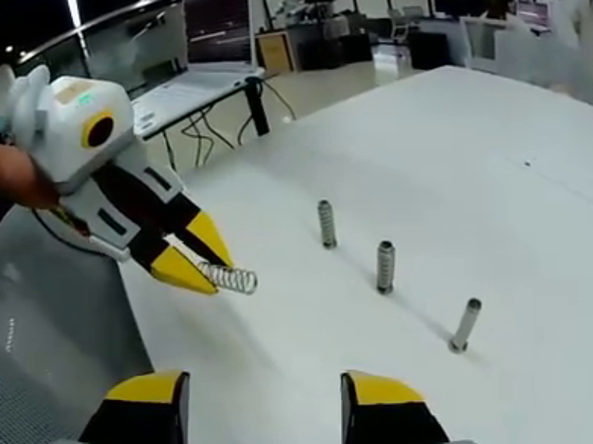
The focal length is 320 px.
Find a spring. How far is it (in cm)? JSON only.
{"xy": [234, 279], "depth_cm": 22.1}
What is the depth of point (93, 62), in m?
4.635
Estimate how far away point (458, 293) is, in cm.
26.1
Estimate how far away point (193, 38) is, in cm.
69.2
